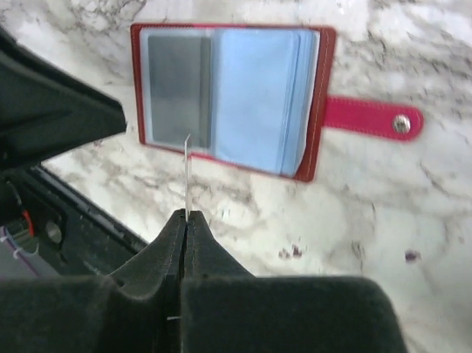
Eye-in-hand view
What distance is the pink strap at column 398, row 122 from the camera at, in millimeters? About 197 mm.
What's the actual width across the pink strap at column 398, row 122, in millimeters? Around 20 mm across.
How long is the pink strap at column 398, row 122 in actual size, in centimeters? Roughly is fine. It measures roughly 6 cm.
